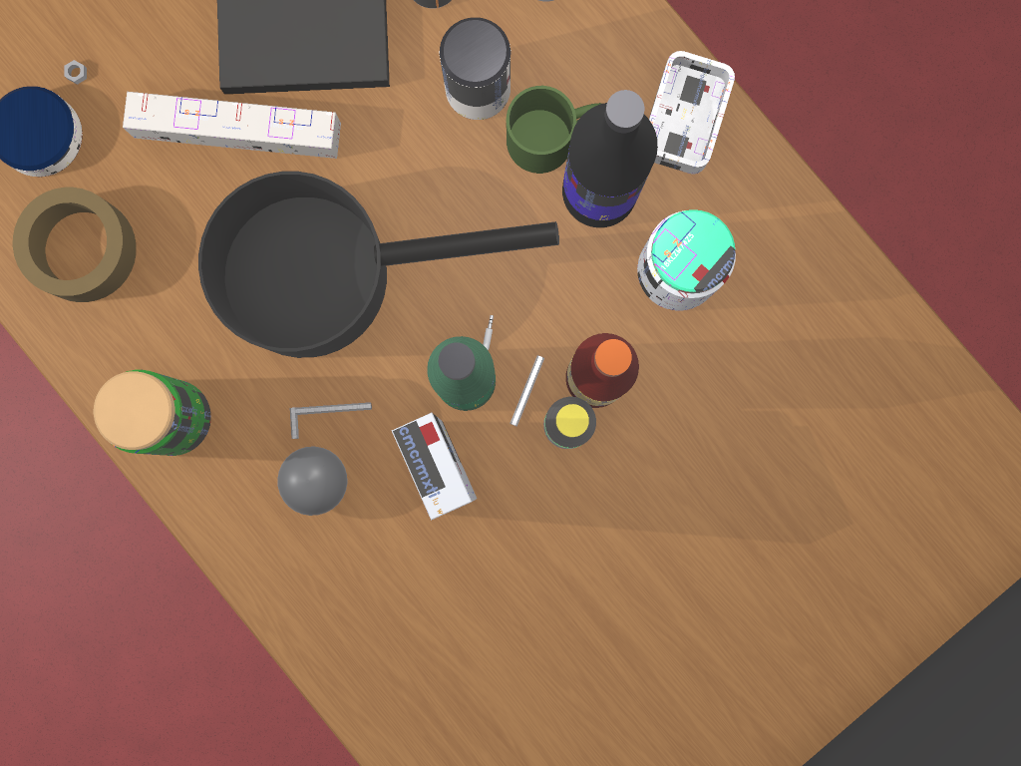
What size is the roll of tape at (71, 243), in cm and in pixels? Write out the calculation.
Actual size: about 11.5 cm
Edge pixels: (19, 217), (129, 272)
Size in the image = sqrt((129 - 19)^2 + (272 - 217)^2) = 123 px
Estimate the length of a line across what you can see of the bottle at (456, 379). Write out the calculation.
Actual size: about 5.8 cm
Edge pixels: (440, 396), (486, 349)
Size in the image = sqrt((486 - 440)^2 + (396 - 349)^2) = 66 px
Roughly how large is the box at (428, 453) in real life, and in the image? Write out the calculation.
Actual size: about 8.3 cm
Edge pixels: (414, 420), (454, 509)
Size in the image = sqrt((454 - 414)^2 + (509 - 420)^2) = 98 px
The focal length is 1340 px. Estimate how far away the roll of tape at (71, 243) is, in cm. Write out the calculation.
Depth = focal length * actual size / size in the image = 1340 * 11.5 / 123 = 125.3 cm
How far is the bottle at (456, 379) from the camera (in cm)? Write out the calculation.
Depth = focal length * actual size / size in the image = 1340 * 5.8 / 66 = 117.8 cm
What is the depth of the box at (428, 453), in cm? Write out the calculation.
Depth = focal length * actual size / size in the image = 1340 * 8.3 / 98 = 113.5 cm
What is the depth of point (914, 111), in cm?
216.8
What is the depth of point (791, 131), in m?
2.17
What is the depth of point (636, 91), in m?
1.36
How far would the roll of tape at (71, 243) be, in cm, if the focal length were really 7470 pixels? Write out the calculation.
Depth = focal length * actual size / size in the image = 7470 * 11.5 / 123 = 698.4 cm
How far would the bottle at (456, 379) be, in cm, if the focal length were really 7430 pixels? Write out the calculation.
Depth = focal length * actual size / size in the image = 7430 * 5.8 / 66 = 652.9 cm
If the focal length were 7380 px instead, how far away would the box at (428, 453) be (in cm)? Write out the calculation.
Depth = focal length * actual size / size in the image = 7380 * 8.3 / 98 = 625.0 cm
